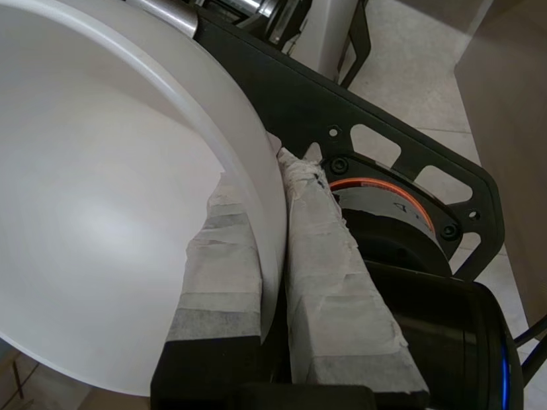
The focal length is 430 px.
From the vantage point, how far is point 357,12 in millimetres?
808

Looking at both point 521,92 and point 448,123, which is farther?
point 448,123

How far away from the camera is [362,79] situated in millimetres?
1070

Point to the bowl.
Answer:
(53, 180)

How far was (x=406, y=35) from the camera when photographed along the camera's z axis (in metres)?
1.00

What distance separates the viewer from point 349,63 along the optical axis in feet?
3.03

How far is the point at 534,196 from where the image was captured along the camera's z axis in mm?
452

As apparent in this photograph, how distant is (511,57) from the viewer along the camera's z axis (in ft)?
2.17

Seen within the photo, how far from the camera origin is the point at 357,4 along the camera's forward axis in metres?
0.80

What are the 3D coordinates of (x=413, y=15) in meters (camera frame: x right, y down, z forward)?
(0.314, -0.427, 0.972)

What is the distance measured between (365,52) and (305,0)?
0.16 meters

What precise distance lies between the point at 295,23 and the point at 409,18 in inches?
11.14

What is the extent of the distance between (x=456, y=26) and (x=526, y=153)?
0.58 meters

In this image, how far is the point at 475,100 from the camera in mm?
749

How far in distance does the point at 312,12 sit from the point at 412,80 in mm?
358

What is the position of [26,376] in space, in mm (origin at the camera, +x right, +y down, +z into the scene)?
(-1223, 854, 2011)

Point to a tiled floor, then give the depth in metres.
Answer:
(404,41), 1.003 metres
